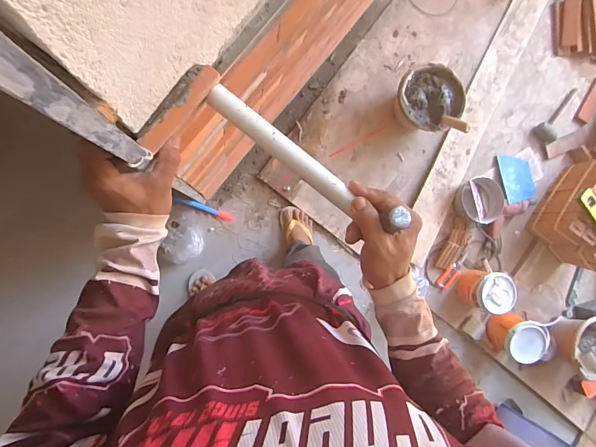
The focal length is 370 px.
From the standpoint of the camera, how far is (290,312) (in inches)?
15.91

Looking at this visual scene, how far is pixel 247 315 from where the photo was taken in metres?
0.418

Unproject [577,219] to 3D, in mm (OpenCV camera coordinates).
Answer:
(1043, -16, 1349)

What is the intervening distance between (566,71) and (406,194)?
962 mm

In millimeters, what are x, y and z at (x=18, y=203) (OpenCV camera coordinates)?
(-1149, -81, 1592)

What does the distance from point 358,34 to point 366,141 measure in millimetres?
415

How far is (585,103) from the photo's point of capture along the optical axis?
1621 millimetres

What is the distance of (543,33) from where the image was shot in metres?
1.596

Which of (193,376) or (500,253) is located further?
(500,253)

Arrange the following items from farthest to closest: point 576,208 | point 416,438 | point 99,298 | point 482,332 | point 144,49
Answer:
point 482,332 → point 576,208 → point 99,298 → point 144,49 → point 416,438

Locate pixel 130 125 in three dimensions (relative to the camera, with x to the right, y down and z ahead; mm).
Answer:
(-160, -94, 366)

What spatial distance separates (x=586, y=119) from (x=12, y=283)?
257.4 cm

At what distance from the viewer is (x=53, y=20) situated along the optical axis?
0.643ft

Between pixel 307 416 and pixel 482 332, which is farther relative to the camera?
pixel 482 332

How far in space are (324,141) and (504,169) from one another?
2.522ft

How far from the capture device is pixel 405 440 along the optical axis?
0.748 feet

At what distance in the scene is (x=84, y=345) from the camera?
0.379 meters

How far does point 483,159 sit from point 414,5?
68.1 centimetres

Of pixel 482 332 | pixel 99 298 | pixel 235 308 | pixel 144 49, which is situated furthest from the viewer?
pixel 482 332

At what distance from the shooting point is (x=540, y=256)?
1575 mm

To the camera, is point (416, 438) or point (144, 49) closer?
point (416, 438)

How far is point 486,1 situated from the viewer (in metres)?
1.536

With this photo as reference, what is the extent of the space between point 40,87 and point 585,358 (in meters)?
1.807
